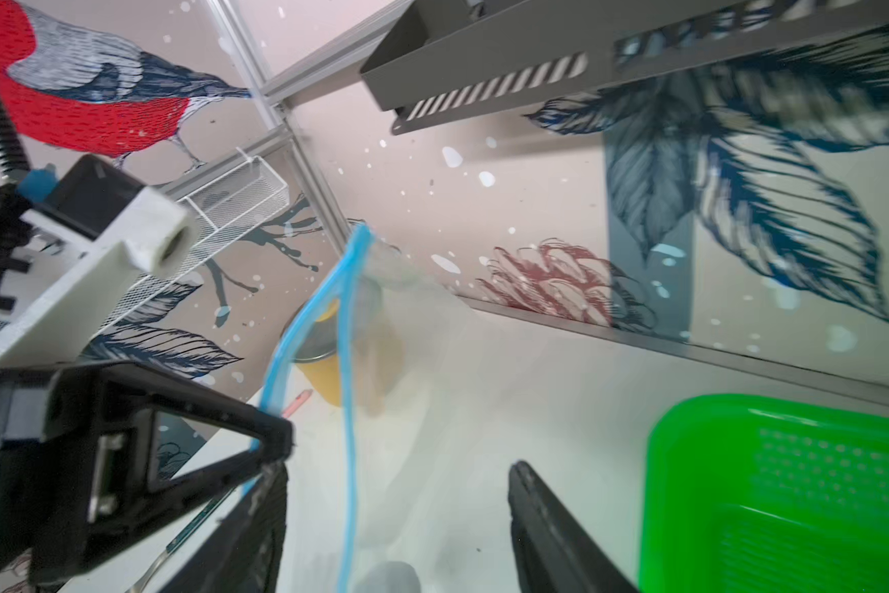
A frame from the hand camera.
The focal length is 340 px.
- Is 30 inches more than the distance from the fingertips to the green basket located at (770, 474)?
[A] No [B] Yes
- B
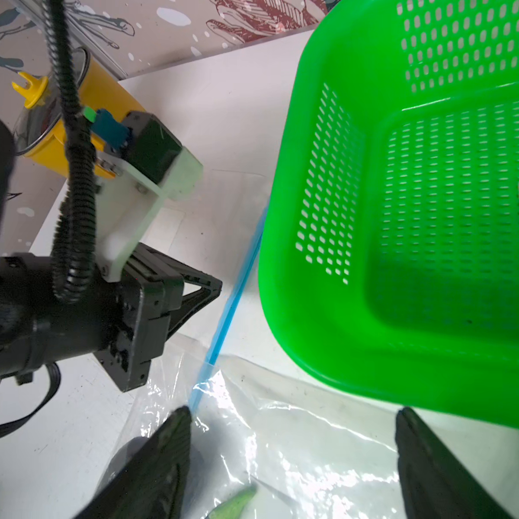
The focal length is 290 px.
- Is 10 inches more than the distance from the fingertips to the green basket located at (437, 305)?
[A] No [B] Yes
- B
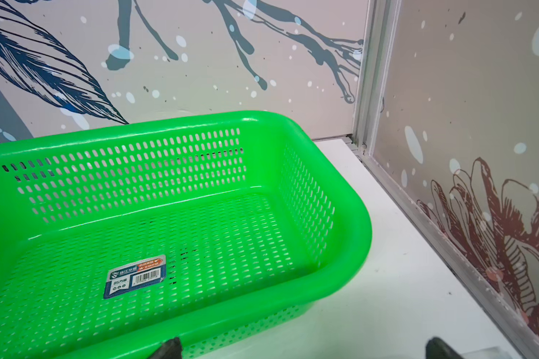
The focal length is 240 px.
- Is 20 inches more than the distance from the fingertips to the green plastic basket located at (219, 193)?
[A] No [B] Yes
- B
